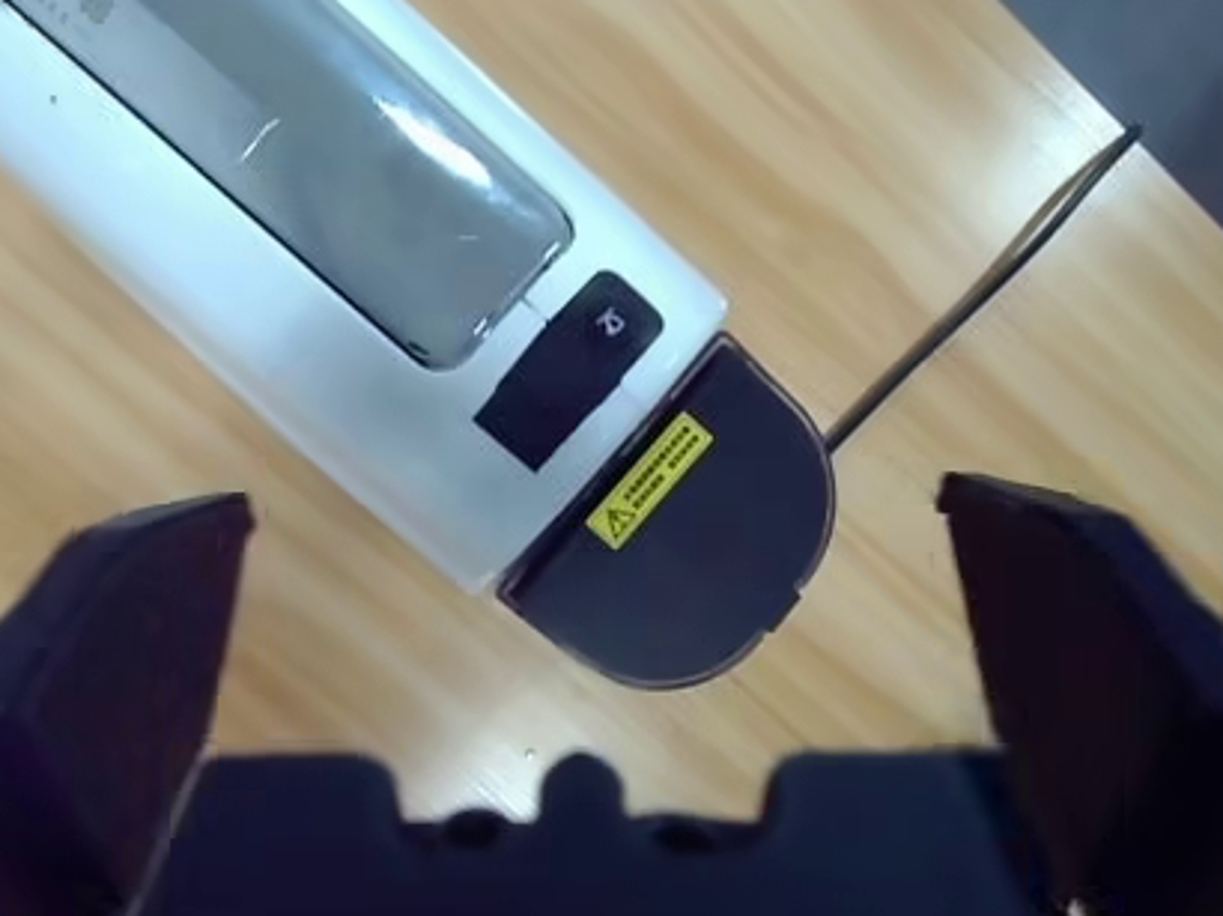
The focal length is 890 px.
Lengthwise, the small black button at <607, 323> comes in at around 46 millimeters.
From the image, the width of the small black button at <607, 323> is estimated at 21 millimeters.
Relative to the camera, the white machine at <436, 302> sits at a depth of 200 millimeters.
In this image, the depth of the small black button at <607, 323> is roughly 203 millimeters.
